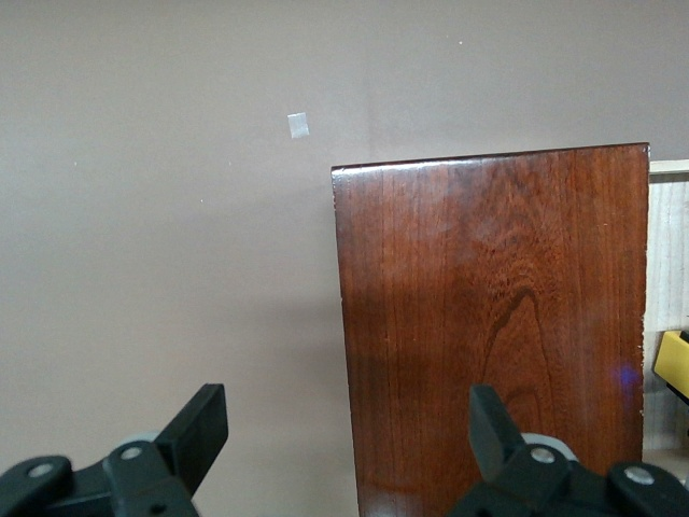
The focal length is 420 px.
i need the depth for the spot at pixel x=468, y=459
Reply in plain English.
Measured from the camera, the spot at pixel x=468, y=459 is 37.5 centimeters away.
When you look at this photo, can you tell me which of the two, the table at x=163, y=215 or the wooden box at x=494, y=322, is positioned farther away from the camera that took it? Reply in plain English.
Between the table at x=163, y=215 and the wooden box at x=494, y=322, the greater distance from the camera belongs to the table.
Which is closer: the spot at pixel x=664, y=105, the spot at pixel x=396, y=363? Reply in plain English.
Measured from the camera, the closer of the spot at pixel x=664, y=105 and the spot at pixel x=396, y=363 is the spot at pixel x=396, y=363.
What distance is the spot at pixel x=297, y=30 from the camera at? Reply in plain English.
The spot at pixel x=297, y=30 has a depth from the camera of 52.5 centimeters.
Estimate the camera's range to the spot at pixel x=655, y=65. Reply in plain English.
The spot at pixel x=655, y=65 sits 50.5 centimeters from the camera.
For this image, determine the depth of the spot at pixel x=70, y=357. Reply in plain English.
The estimated depth of the spot at pixel x=70, y=357 from the camera is 61.2 centimeters.
Estimate the distance between the camera and the spot at pixel x=490, y=54. Reply in plain English.
The spot at pixel x=490, y=54 has a depth from the camera of 51.5 centimeters.
